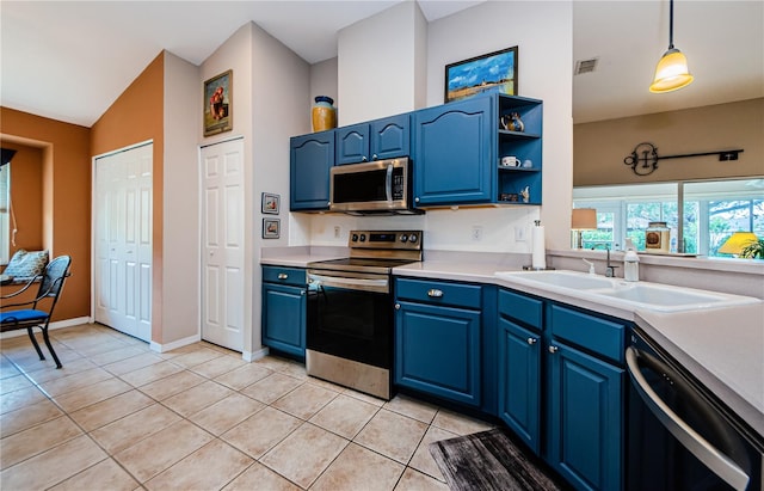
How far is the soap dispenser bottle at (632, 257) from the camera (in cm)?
146.0
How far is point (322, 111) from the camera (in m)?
2.896
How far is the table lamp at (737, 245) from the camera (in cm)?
274.8
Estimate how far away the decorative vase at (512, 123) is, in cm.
214.5
